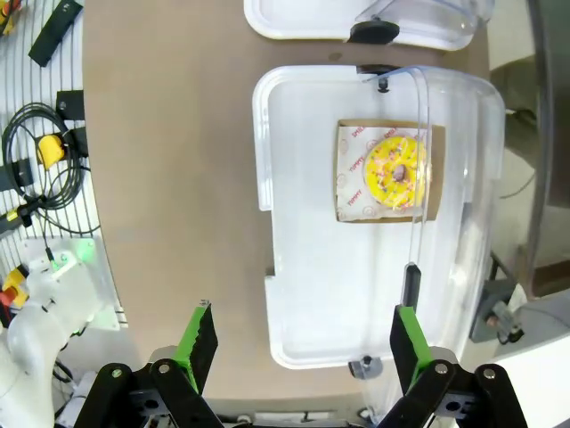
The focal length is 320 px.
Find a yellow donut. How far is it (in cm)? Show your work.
Pixel: (390, 165)
Endpoints: (393, 209), (395, 136)
Apparent size = √((395 − 393)² + (209 − 136)²) = 73 px
Actual size ≈ 9.4 cm
Depth = focal length × actual size ÷ apparent size = 320 × 9.4 ÷ 73 = 41.2 cm
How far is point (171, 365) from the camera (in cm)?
9.6
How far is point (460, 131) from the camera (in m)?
0.383
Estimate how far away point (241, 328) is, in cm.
50.7
